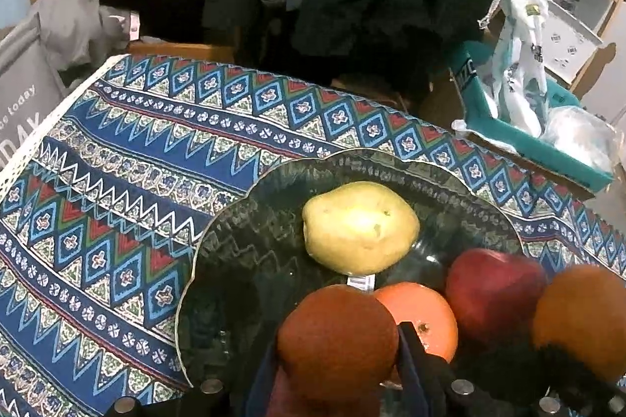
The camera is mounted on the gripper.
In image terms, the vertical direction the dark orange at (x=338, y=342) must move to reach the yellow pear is up.
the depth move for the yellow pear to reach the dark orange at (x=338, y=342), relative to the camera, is closer
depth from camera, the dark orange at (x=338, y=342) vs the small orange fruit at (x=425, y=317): closer
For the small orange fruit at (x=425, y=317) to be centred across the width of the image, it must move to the left.
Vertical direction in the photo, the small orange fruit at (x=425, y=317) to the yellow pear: up.
